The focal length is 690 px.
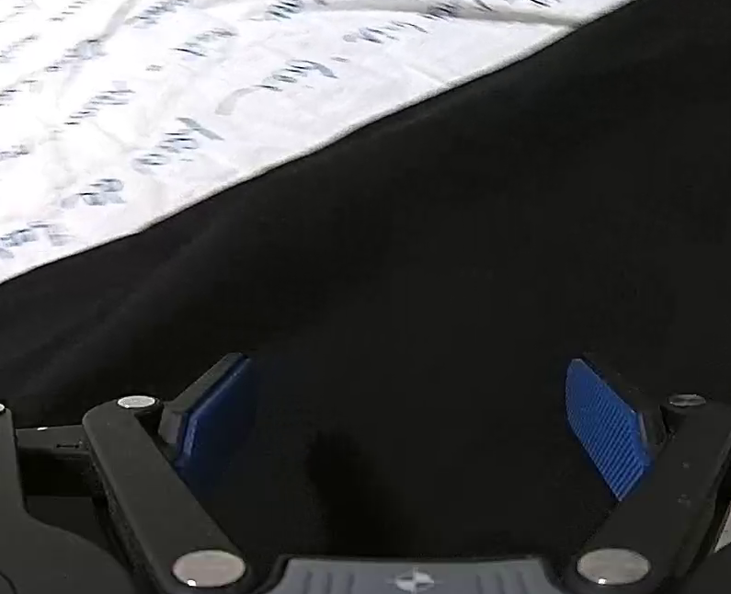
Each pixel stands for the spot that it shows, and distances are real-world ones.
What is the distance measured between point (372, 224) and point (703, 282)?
103 mm

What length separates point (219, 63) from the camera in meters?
0.325

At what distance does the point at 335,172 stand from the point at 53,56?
0.248 meters

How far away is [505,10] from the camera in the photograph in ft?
1.036

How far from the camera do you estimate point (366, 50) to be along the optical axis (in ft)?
1.031

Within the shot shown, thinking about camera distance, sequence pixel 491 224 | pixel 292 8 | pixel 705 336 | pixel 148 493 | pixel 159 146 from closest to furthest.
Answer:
pixel 148 493
pixel 705 336
pixel 491 224
pixel 159 146
pixel 292 8

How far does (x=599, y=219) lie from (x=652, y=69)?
95 mm

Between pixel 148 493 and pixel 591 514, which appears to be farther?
pixel 591 514

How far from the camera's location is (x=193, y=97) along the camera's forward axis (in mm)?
308

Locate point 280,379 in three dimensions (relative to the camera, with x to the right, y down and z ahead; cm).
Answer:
(-2.2, 2.2, 17.9)

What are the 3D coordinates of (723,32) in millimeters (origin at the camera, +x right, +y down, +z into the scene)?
(168, -121, 278)

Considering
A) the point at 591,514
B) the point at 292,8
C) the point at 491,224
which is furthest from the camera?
the point at 292,8

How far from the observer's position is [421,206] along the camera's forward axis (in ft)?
0.715

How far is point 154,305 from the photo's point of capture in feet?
0.614

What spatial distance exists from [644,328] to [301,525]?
0.106 meters

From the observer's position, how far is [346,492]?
0.158 metres

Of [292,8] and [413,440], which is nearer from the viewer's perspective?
[413,440]

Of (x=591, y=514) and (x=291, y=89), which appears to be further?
(x=291, y=89)

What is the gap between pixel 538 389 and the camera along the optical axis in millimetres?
171

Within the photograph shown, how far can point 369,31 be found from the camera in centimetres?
32.4

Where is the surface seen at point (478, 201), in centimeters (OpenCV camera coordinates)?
(3.6, -3.0, 22.0)

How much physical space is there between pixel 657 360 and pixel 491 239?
6.5 centimetres

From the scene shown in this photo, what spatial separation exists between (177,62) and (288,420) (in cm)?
23.4
